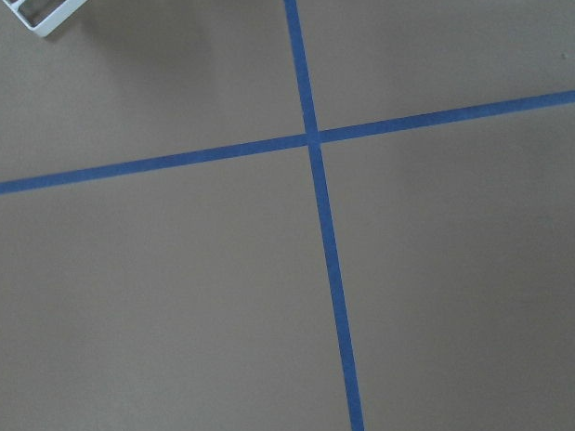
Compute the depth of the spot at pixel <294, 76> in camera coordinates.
13.3 inches
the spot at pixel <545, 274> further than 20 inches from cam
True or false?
false
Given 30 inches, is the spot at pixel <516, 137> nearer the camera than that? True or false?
true
